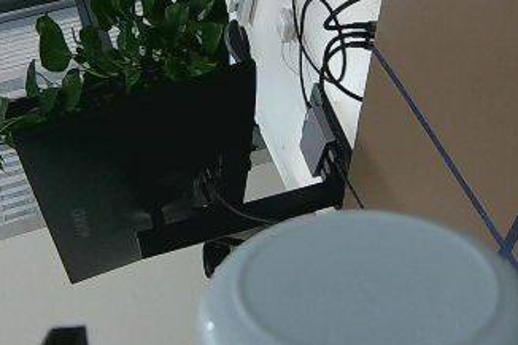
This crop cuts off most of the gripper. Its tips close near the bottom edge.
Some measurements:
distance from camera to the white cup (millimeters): 120
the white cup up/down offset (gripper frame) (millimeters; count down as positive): -20
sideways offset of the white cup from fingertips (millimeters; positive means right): +6
